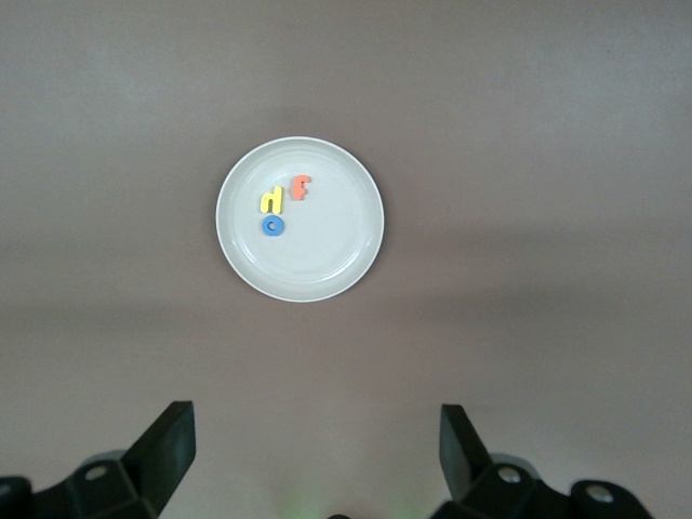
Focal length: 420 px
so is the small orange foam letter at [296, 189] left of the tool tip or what Yep.
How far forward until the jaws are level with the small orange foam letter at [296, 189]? 357 mm.
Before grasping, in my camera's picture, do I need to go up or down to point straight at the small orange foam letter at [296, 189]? Up.
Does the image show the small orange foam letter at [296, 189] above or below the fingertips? Above.
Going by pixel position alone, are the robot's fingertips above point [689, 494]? Yep.
